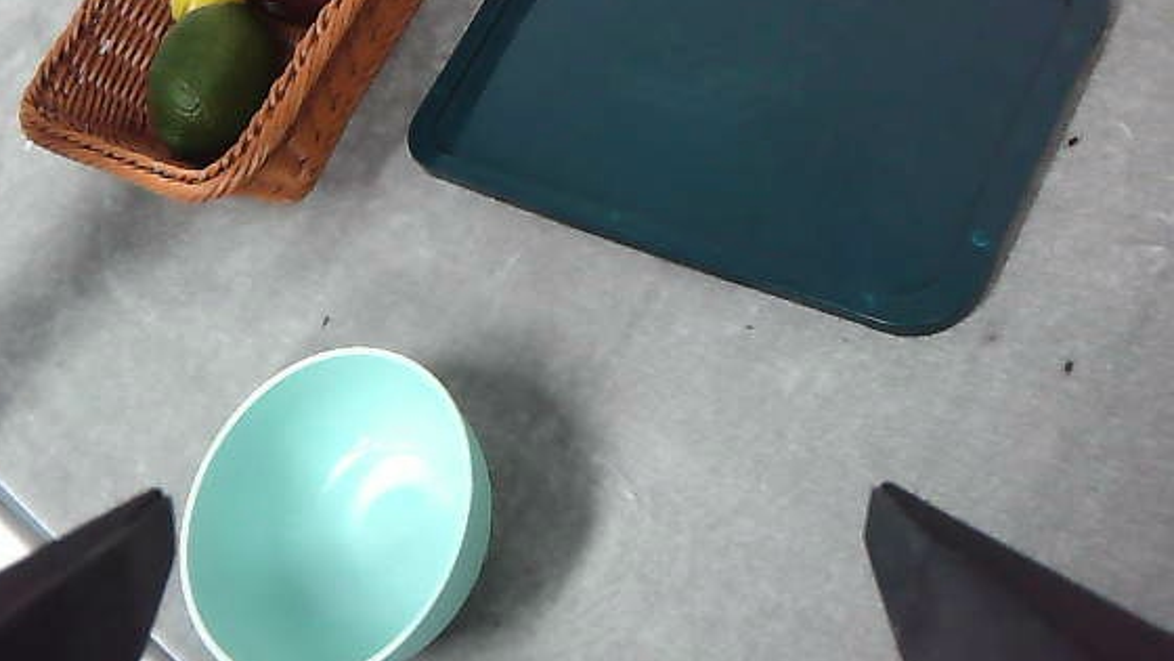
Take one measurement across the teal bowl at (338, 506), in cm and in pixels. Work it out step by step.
Physical span ≈ 11.6 cm
Opposite edges: (183, 572), (483, 463)
Span in the image = √((483 − 183)² + (572 − 463)²) = 319 px
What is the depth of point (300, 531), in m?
0.377
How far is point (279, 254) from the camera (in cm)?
47.3
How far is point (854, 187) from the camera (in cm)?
35.7
